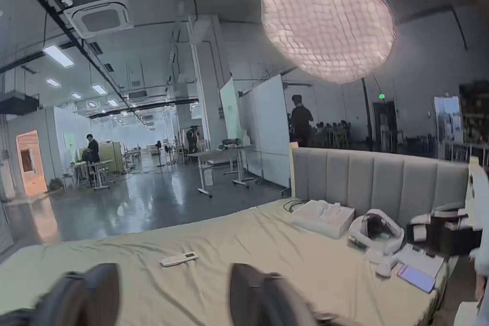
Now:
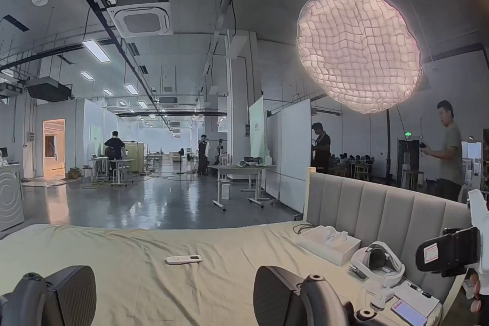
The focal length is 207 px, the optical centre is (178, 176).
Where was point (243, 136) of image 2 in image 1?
[218, 119]
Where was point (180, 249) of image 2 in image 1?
[174, 249]
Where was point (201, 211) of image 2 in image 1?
[188, 201]
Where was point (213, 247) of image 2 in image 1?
[207, 240]
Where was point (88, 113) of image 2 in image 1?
[59, 120]
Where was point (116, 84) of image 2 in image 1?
[83, 86]
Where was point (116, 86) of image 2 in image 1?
[83, 89]
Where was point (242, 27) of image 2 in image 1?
[203, 11]
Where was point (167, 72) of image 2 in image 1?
[133, 67]
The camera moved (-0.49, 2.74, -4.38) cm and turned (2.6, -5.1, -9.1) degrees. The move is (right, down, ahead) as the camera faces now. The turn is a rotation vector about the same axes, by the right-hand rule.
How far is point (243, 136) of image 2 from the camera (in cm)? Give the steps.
Match in image 1: (218, 119)
Lens distortion: small
With the camera's turn undone = (218, 119) rotated by (-2.6, 5.1, 9.1) degrees = (245, 136)
Shift in x = 245 - 243 = 2 px, too small to triangulate
Depth ~ 606.2 cm
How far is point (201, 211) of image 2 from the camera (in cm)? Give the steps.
Match in image 1: (188, 201)
Lens distortion: small
With the camera's turn undone = (188, 201) rotated by (-2.6, 5.1, 9.1) degrees = (202, 214)
Shift in y = 214 - 211 = 3 px, too small to triangulate
Depth ~ 342.4 cm
